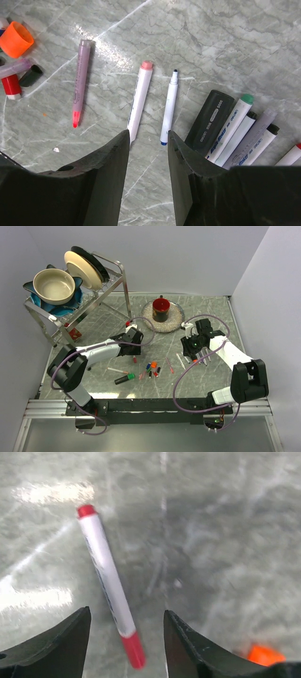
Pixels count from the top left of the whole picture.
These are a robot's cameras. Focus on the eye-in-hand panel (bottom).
Q: Distance of the white pen at (105, 575) from the lens? Tell me briefly.
A: It's 6.3 in away.
Q: Measure longest side of the white pen at (105, 575). Tell me briefly.
A: 4.9 in, roughly.
Q: To grasp the white pen at (105, 575), what opening width is needed? Tell me briefly.
A: 0.5 in wide.
